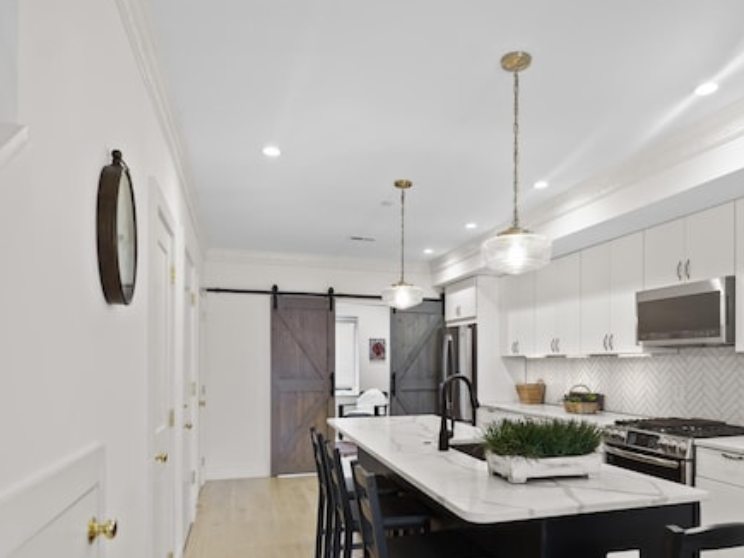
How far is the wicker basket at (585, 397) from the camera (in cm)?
498.0
